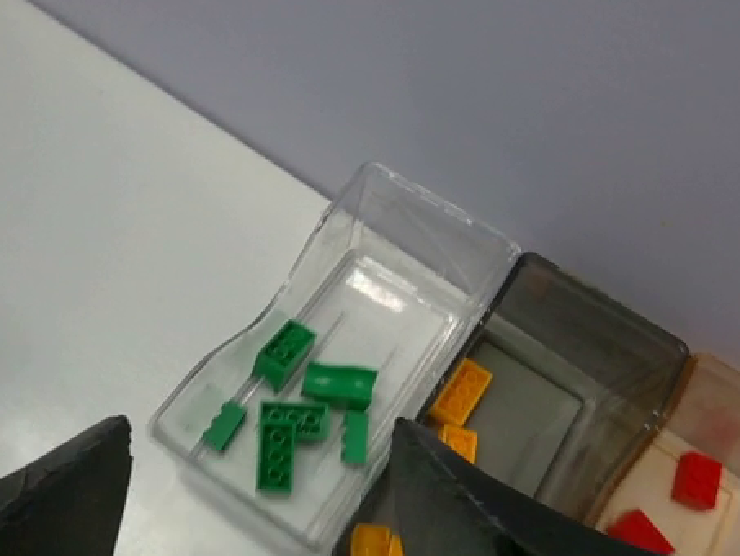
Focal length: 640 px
- Find: distance between gripper tips and the orange-tinted container at (726,393). Give it in inches. Roughly is fine. Return JSON.
- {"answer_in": 9}
- Find: distance between gripper tips and the green legos at (301,408). Give it in inches. Roughly is fine. Return JSON.
- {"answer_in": 6}
- Find: distance between gripper tips and the smoky container at (595,318). Give it in inches. Roughly is fine. Return JSON.
- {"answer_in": 8}
